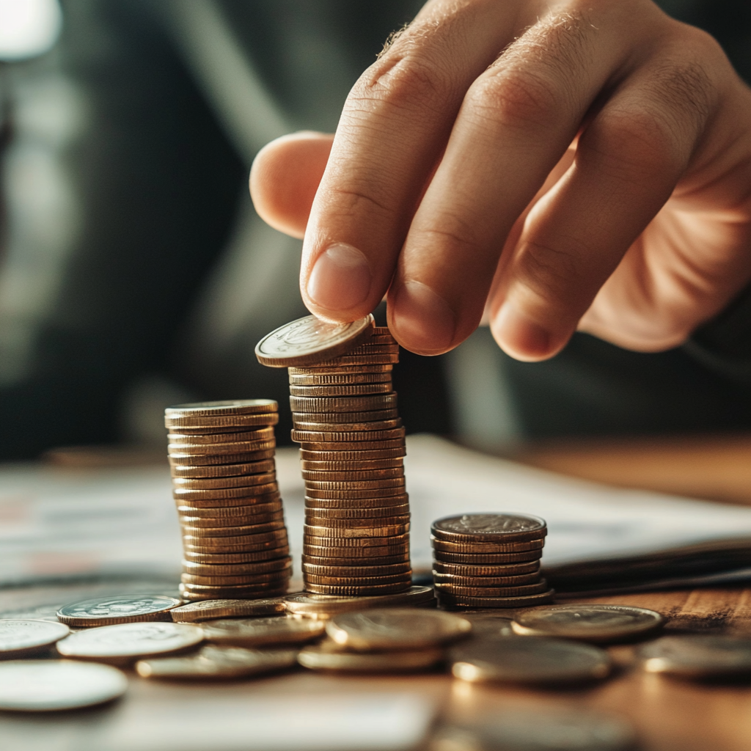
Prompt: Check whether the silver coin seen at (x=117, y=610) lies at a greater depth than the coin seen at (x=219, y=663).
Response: yes

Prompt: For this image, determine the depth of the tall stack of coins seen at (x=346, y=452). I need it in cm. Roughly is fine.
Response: 24 cm

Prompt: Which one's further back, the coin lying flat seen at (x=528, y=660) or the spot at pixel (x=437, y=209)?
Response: the spot at pixel (x=437, y=209)

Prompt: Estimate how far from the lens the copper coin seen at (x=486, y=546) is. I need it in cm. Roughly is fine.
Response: 23 cm

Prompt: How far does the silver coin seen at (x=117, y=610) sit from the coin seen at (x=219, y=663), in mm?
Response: 42 mm

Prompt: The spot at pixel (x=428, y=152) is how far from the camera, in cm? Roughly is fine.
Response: 23 cm

